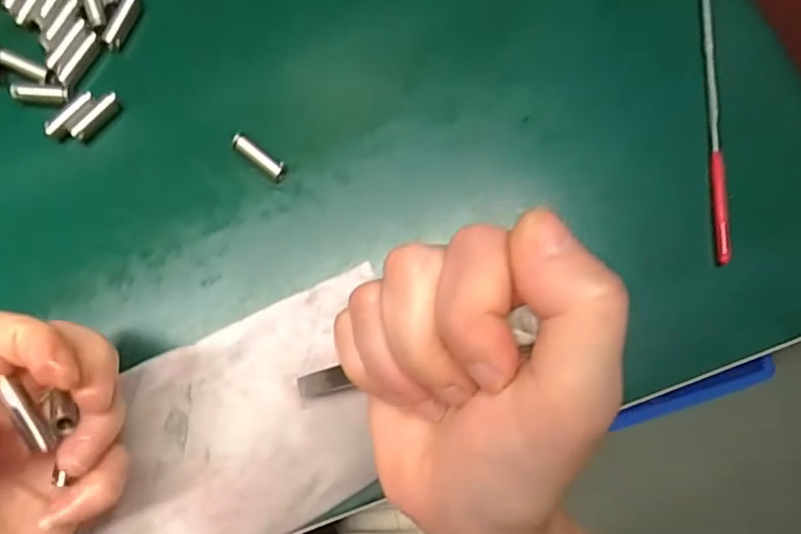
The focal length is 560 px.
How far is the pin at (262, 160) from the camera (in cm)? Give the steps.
Endpoints: (232, 139), (284, 176)
Physical size: about 2.7 cm
Size in the image = sqrt((284 - 232)^2 + (176 - 139)^2) = 64 px
Depth = focal length * physical size / size in the image = 560 * 2.7 / 64 = 23.6 cm
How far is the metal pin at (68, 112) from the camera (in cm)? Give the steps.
Endpoints: (48, 136), (91, 94)
Physical size: about 2.6 cm
Size in the image = sqrt((91 - 48)^2 + (136 - 94)^2) = 60 px
Depth = focal length * physical size / size in the image = 560 * 2.6 / 60 = 24.3 cm
